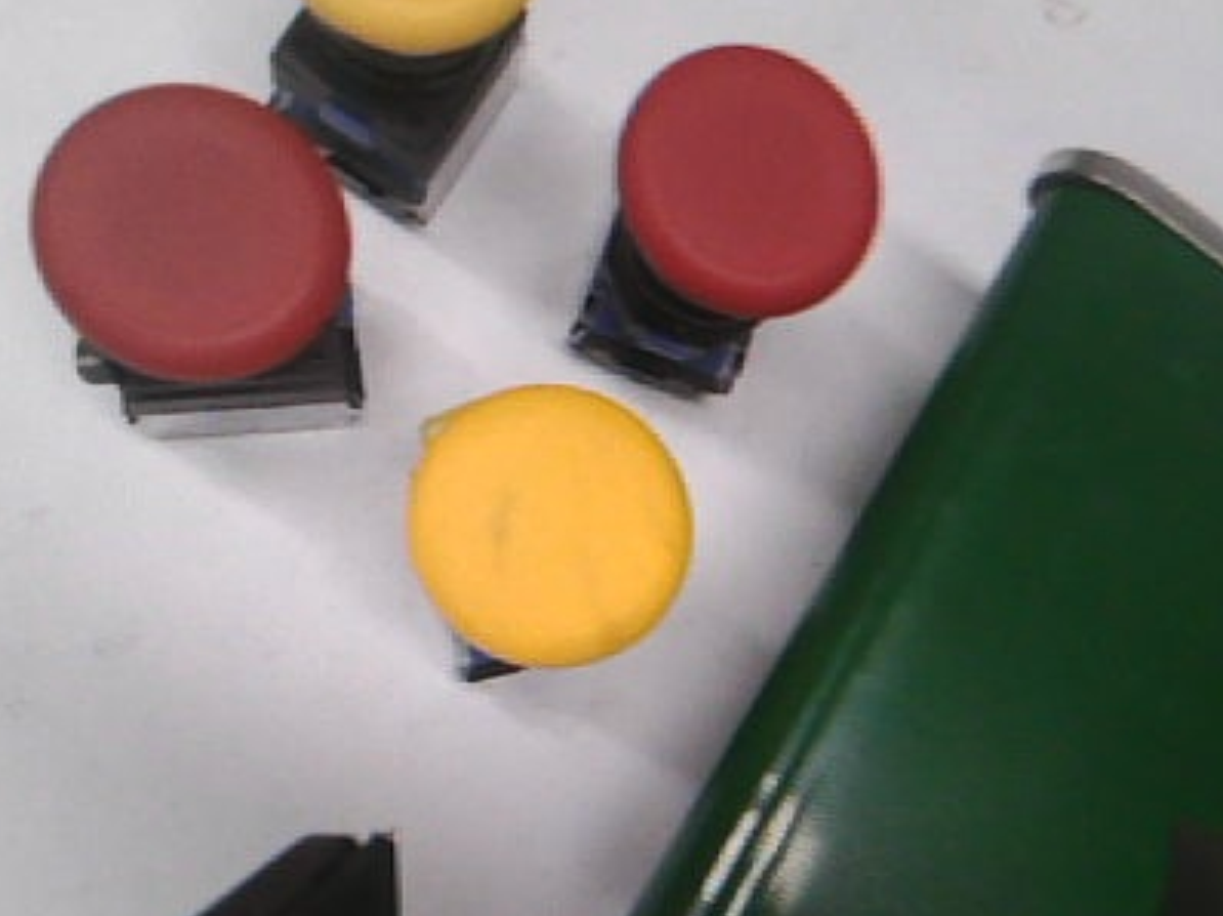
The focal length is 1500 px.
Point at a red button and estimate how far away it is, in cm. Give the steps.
Pixel: (188, 225)
Edge pixels: (190, 87), (190, 379)
Size in the image = 379 − 87 = 292 px
Actual size ≈ 3.8 cm
Distance from the camera = focal length × actual size ÷ size in the image = 1500 × 3.8 ÷ 292 = 19.5 cm
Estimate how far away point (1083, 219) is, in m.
0.23
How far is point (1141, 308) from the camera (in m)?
0.23
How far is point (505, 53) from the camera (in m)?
0.25
